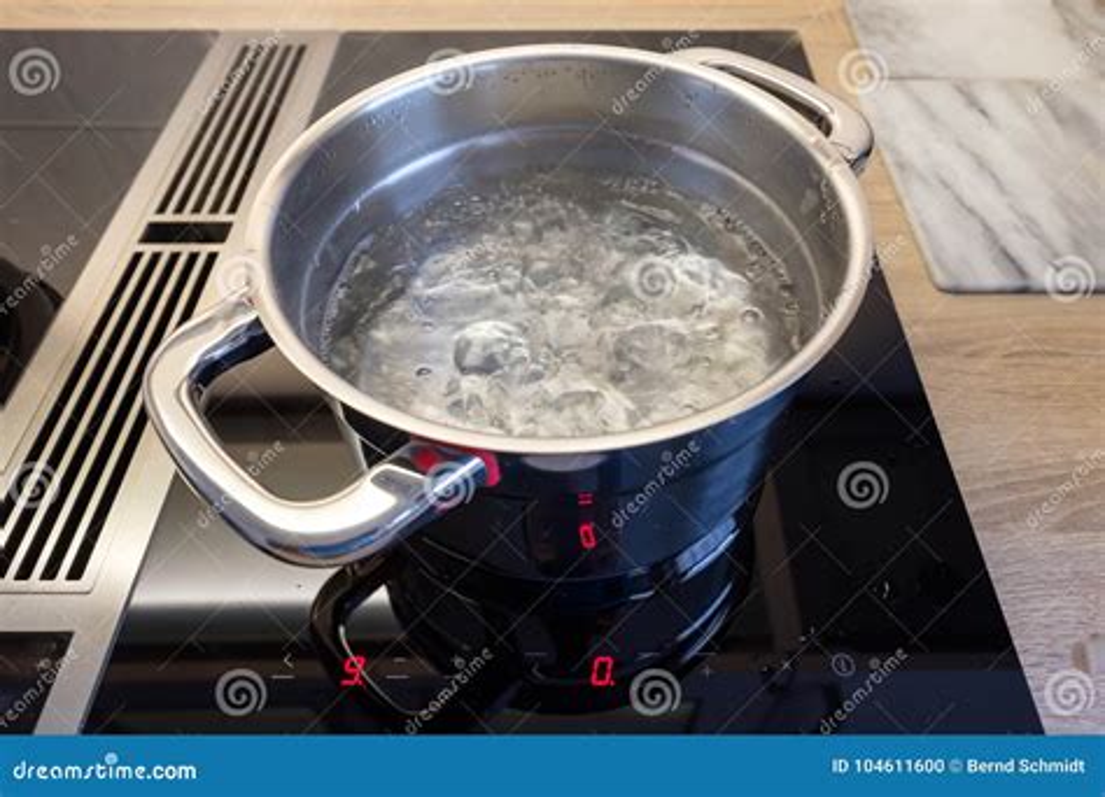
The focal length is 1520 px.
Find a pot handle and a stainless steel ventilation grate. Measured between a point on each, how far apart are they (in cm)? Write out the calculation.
Pot handle: at (252, 502), depth ≈ 52.4 cm
Stainless steel ventilation grate: at (231, 133), depth ≈ 84.9 cm
Gap across the image ≈ 19.8 cm
Depth gap = 84.9 − 52.4 = 32.5 cm
Distance = √(gap across the image² + depth gap²) = √(19.8² + 32.5²) = 38.1 cm
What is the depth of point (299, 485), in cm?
65.5
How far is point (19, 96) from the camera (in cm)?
88.5
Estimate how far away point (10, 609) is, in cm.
61.6
